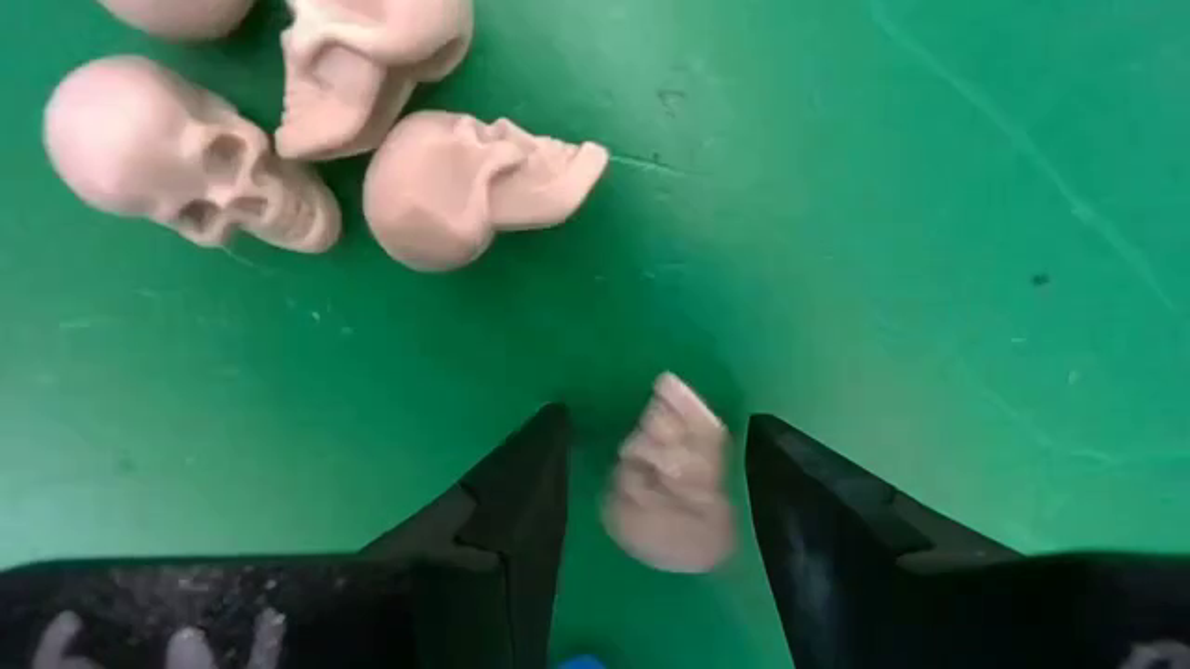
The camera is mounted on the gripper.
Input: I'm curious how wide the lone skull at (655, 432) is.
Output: 2.0 centimetres.
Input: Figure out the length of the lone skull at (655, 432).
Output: 3.6 centimetres.
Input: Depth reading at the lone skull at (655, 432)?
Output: 10.6 centimetres.
